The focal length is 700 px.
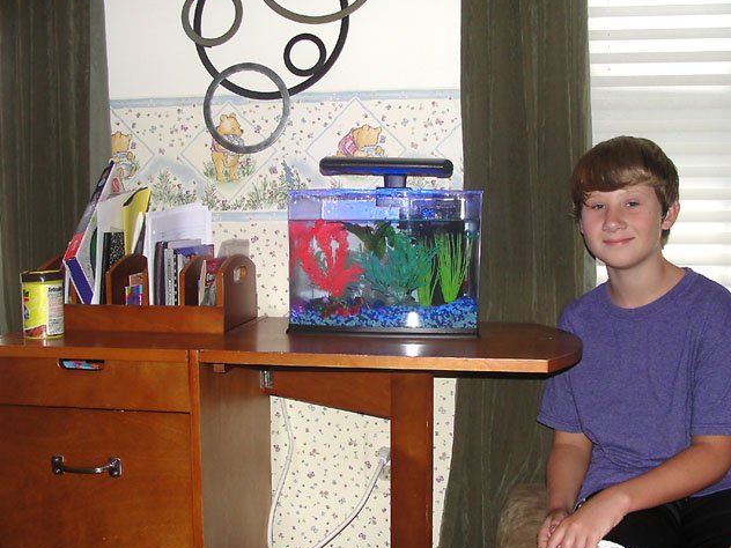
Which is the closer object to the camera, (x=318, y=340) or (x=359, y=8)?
(x=318, y=340)

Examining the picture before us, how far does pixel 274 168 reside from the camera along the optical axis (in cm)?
187

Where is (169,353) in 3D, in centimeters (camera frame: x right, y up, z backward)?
(-39, -16, -139)

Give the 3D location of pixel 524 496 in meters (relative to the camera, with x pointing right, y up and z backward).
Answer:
(0.37, -0.51, -1.60)

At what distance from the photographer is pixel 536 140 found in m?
1.66

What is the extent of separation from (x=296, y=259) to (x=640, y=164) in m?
0.73

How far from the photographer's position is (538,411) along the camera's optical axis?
1.70 m

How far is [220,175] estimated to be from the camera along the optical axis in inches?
74.5

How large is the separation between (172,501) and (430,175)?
0.89 m

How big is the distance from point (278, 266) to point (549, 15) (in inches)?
36.4

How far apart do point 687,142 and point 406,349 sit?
3.17ft

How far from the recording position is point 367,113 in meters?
1.82

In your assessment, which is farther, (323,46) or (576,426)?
(323,46)

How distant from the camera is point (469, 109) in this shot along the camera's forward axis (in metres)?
1.69

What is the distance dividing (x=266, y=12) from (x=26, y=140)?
0.73 meters

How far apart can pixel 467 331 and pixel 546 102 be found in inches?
23.4

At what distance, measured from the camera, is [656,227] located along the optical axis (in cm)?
139

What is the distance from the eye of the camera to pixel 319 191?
1487 millimetres

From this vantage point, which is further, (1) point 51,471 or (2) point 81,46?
(2) point 81,46

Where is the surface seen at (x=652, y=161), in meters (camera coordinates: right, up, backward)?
(0.57, 0.22, -1.39)

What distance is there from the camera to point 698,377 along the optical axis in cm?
131
